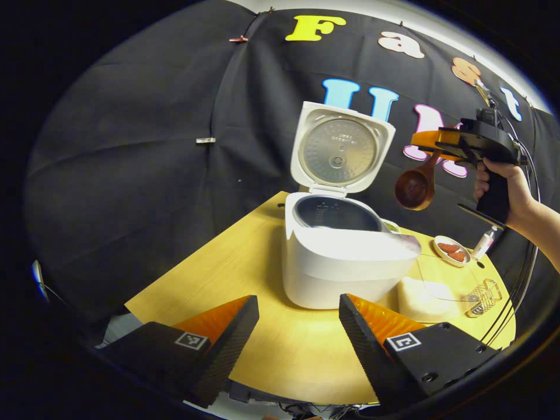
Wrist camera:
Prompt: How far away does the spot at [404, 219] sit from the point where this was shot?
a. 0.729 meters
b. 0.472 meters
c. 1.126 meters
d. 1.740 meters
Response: a

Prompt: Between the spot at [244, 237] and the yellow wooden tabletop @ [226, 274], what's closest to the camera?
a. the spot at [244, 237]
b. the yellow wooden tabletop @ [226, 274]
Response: b

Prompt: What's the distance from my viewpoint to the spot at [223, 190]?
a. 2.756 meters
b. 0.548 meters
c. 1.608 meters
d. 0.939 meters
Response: d

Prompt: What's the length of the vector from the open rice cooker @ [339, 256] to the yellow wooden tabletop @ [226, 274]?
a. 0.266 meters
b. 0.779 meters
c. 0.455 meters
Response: a

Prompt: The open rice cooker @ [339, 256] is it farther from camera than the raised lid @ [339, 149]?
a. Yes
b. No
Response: b

